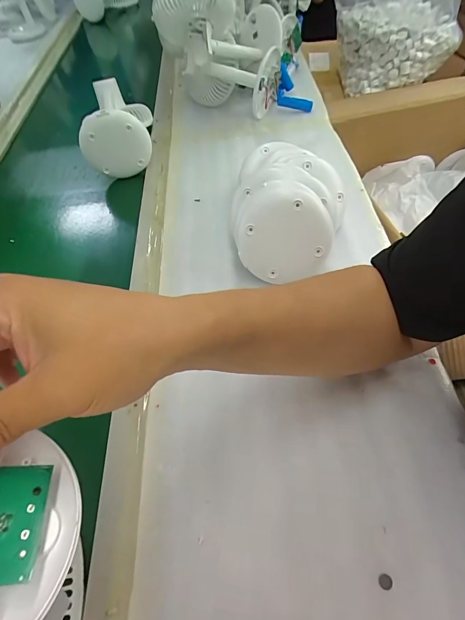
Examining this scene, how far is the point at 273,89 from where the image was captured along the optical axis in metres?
0.624

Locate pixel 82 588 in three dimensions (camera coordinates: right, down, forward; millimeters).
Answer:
(-120, 223, 279)

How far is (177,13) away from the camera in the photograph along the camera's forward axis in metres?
0.556

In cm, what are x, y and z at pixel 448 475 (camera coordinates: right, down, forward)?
(18.0, 13.8, 29.0)

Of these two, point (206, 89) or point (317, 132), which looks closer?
point (317, 132)

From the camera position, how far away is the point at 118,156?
1.871ft

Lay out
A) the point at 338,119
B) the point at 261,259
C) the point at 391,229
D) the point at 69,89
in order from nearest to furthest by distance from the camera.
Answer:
the point at 261,259 → the point at 391,229 → the point at 338,119 → the point at 69,89

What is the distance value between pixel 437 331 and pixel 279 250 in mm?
183

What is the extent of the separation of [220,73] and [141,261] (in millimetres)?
409

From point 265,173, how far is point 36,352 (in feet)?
1.108

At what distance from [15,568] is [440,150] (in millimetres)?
961

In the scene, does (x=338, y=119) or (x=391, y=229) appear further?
(x=338, y=119)

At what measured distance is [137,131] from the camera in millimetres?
555

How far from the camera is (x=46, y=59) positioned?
1198 mm

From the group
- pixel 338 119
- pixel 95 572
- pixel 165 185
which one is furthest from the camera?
pixel 338 119

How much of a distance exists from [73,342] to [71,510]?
0.261 ft

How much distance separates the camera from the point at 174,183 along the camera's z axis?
586mm

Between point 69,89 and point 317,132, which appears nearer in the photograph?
point 317,132

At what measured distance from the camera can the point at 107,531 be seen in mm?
292

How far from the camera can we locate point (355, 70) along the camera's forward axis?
791 mm

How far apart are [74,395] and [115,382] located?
18 mm

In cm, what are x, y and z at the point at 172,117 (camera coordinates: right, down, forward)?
(-12.2, -39.1, 70.6)

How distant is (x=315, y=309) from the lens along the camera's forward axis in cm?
25.5
